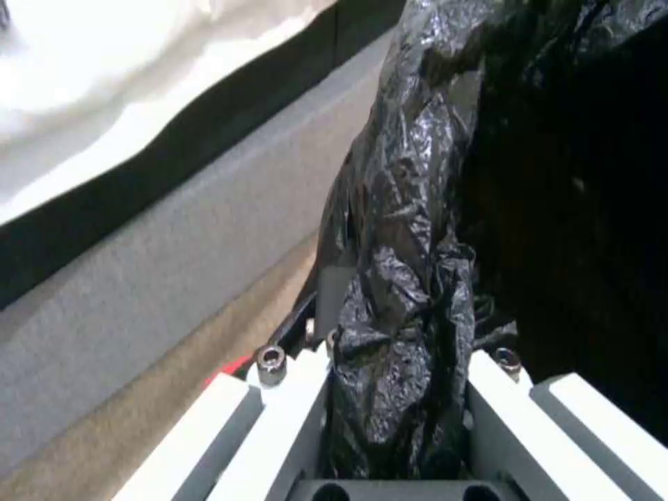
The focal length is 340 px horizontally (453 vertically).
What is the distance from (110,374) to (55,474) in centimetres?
9.1

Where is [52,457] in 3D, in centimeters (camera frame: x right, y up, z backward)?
(-31.3, -17.0, -37.4)

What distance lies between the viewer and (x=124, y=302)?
358 mm

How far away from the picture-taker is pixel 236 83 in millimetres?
347

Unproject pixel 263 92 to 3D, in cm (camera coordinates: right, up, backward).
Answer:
(-8.3, 13.8, -39.1)

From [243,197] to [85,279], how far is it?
0.18 meters

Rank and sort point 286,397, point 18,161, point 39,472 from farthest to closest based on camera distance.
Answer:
point 39,472 → point 18,161 → point 286,397

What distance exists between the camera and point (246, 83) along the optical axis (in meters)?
0.36

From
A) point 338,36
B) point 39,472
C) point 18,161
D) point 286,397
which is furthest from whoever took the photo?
point 338,36

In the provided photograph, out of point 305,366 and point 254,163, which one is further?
point 254,163

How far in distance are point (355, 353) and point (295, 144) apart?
39.4 cm

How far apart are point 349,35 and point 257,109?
0.19 m

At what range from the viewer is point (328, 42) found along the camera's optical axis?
45.9 centimetres

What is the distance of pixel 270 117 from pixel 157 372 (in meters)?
0.28

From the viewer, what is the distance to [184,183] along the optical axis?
35.8cm

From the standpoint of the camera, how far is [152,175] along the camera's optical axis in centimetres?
31.2

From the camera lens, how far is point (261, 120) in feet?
1.35

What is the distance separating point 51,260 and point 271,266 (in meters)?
0.29

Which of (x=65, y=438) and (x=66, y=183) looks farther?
(x=65, y=438)

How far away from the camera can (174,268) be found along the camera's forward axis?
0.39 m

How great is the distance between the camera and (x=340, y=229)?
0.13 metres

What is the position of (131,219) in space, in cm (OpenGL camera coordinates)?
(-19.3, 2.4, -32.1)

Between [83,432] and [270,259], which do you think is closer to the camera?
[83,432]
